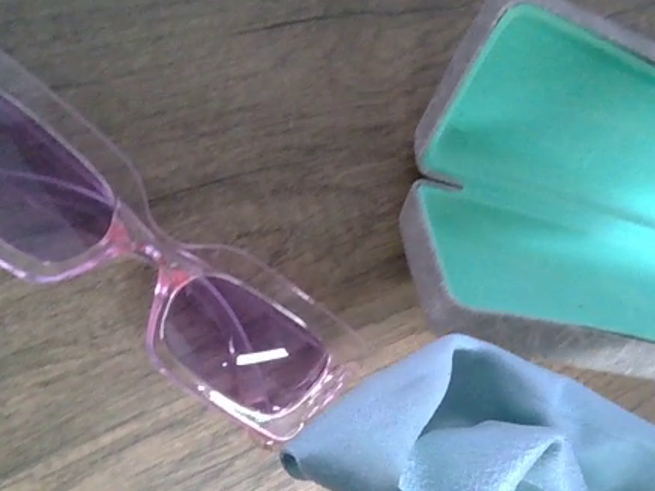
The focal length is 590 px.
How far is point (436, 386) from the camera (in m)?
0.108
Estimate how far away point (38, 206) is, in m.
0.166
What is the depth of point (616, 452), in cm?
12.0
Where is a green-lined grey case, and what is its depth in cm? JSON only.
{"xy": [598, 167], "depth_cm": 23.3}
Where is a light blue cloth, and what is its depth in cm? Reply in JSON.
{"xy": [514, 452], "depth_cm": 10.5}
